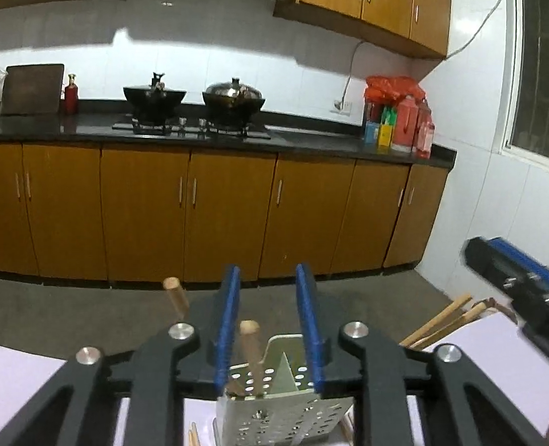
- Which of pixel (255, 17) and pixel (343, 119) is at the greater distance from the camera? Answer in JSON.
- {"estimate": "pixel (343, 119)"}
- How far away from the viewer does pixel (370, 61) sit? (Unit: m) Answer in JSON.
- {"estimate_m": 1.92}
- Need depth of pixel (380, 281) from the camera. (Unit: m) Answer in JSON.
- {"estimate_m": 1.90}
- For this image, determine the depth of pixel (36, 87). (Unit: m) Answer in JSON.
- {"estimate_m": 1.27}
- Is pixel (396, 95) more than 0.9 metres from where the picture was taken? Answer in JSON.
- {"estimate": true}
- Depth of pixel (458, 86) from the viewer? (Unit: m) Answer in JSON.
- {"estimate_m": 1.64}
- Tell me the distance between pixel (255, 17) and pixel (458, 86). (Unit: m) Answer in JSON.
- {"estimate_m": 1.40}
